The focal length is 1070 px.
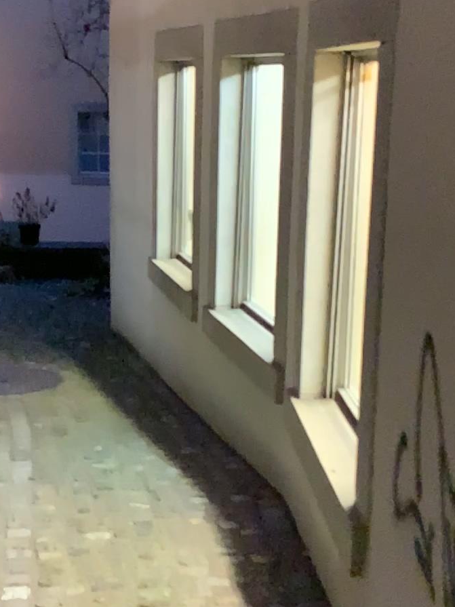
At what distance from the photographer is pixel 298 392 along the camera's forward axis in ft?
12.6

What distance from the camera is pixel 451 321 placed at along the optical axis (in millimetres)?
1946

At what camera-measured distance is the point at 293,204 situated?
155 inches

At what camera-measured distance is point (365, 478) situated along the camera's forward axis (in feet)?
8.76

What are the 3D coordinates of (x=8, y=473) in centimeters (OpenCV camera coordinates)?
(-89, 69, 431)

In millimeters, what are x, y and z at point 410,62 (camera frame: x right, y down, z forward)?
(380, -503, 2257)

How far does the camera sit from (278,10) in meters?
3.83

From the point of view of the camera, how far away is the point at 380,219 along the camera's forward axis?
256 centimetres

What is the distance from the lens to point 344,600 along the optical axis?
2836 mm

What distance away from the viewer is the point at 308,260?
3.84 m

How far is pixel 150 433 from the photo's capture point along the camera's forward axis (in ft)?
16.2
